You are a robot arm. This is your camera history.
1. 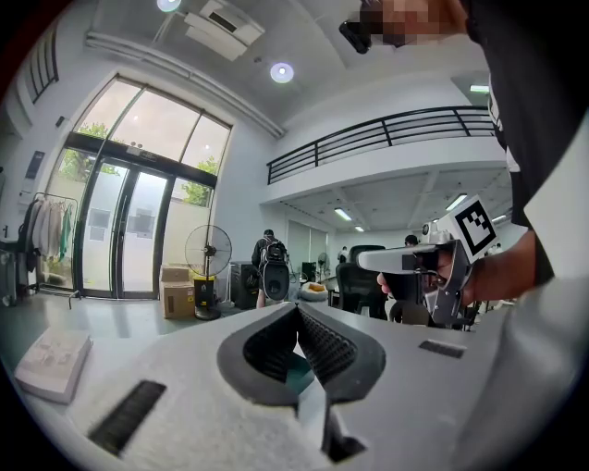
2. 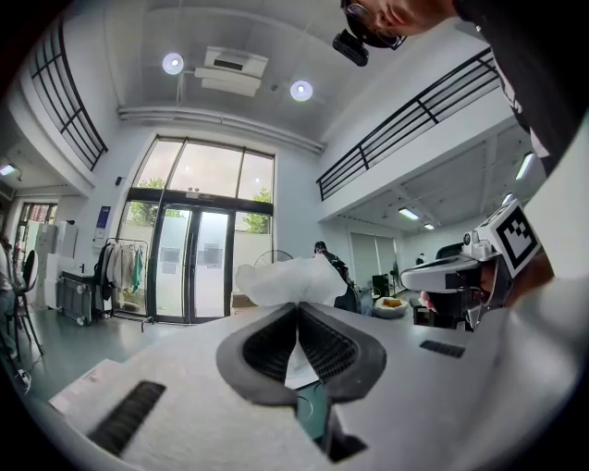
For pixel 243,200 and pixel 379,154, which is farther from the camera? Pixel 243,200
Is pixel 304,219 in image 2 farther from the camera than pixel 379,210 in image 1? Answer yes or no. No
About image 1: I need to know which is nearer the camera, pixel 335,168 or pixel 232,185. Pixel 335,168
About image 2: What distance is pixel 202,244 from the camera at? 2.61m
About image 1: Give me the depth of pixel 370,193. 3.29m
